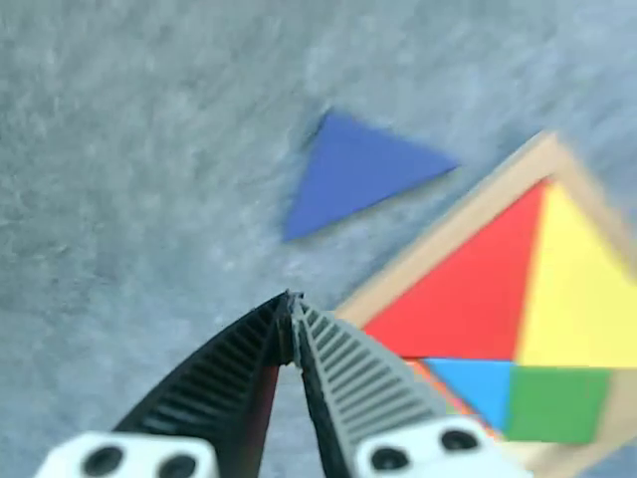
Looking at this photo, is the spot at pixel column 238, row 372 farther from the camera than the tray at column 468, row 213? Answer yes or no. No.
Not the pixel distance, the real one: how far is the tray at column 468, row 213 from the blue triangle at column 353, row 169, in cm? My estimate is 4.1 cm.
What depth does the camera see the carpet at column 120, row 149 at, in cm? 16.0 cm from the camera.
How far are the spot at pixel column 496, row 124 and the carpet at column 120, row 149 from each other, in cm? Approximately 12.9 cm.
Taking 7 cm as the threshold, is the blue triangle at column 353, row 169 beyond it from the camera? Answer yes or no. Yes.
